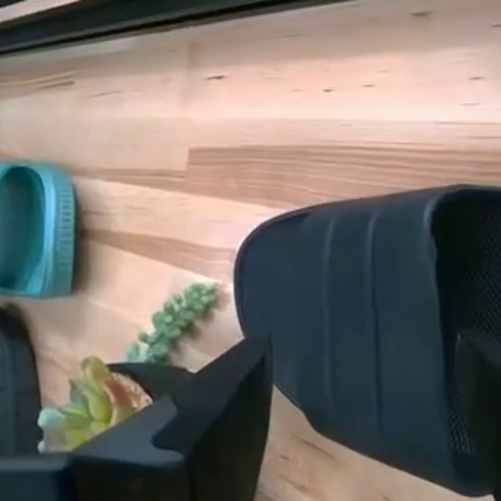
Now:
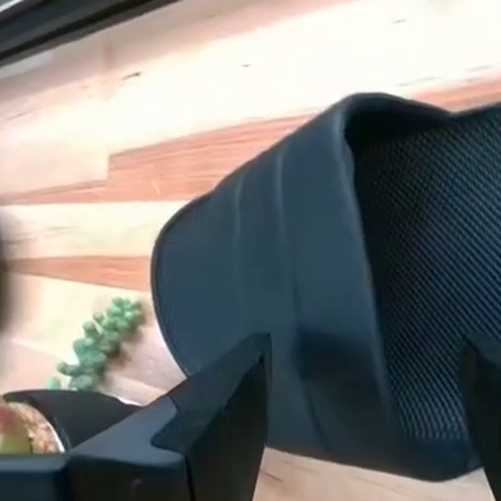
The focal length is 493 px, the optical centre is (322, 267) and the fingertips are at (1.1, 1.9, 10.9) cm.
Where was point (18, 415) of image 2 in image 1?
[123, 387]
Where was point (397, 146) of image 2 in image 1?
[468, 213]
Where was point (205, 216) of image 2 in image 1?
[292, 240]
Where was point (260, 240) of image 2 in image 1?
[348, 291]
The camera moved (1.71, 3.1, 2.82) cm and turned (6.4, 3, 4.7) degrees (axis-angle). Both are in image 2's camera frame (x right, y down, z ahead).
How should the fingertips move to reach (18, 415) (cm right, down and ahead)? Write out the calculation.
Same point in image 1: (123, 387)
Lens distortion: small
Without the rotation = (123, 387) rotated by (-6.4, -3, -4.7) degrees = (98, 469)
Shift in x = 98 - 18 = 80 px
Pixels from centre = 98 - 322 = -224 px
Depth = (focal length × move right - pixels from centre × move ahead) / shift = (493 × 1.71 - (-224) × 2.82) / 80 = (843.03 - (-631.68)) / 80 = 1474.71 / 80 = 18.4 cm
Right of the camera ≈ -11.5 cm
Down from the camera ≈ 5.6 cm
Offset = (right, down, depth) - fingertips = (-11.5, 5.6, 18.4) - (1.1, 1.9, 10.9) = (-12.6, 3.7, 7.5) cm
Is that point where the fingertips would close? no
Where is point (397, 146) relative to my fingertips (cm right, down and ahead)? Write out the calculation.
Same point in image 1: (468, 213)
Lens distortion: small
Without the rotation = (468, 213) rotated by (-6.4, -3, -4.7) degrees = (437, 258)
Shift in y = 258 - 146 = 112 px
Pixels from centre = 258 - 267 = -9 px
Depth = (focal length × move down - pixels from centre × move ahead) / shift = (493 × 3.1 - (-9) × 2.82) / 112 = (1528.3 - (-25.38)) / 112 = 1553.68 / 112 = 13.9 cm
Right of the camera = (x - centre x) × depth / focal length = (397 - 322) × 13.9 / 493 = 2.1 cm
Down from the camera = (y - centre y) × depth / focal length = (146 - 267) × 13.9 / 493 = -3.4 cm
Offset = (right, down, depth) - fingertips = (2.1, -3.4, 13.9) - (1.1, 1.9, 10.9) = (1.0, -5.3, 3.0) cm
Is that point where the fingertips would close? no
